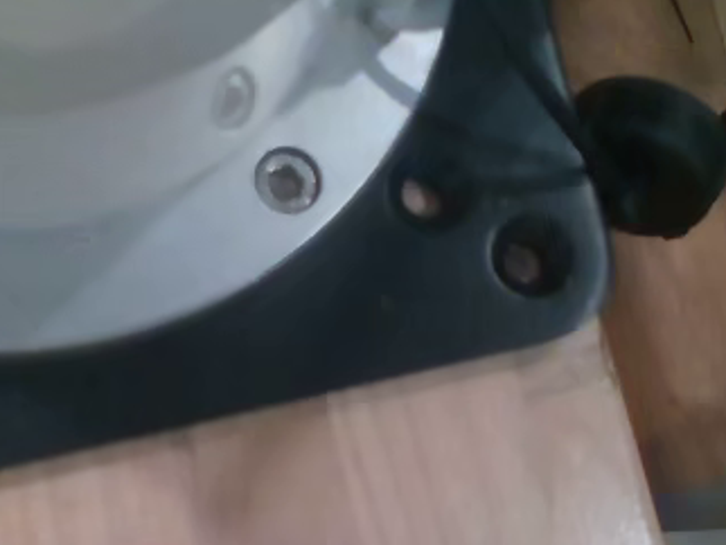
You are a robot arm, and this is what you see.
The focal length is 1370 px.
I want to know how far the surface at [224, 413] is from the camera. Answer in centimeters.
17.3cm

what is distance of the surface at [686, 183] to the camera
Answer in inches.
8.1in

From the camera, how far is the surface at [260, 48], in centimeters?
10.2cm

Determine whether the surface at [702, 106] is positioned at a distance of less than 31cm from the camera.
yes

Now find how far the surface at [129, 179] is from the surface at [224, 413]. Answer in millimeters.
60mm

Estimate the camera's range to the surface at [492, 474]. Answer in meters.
0.195m

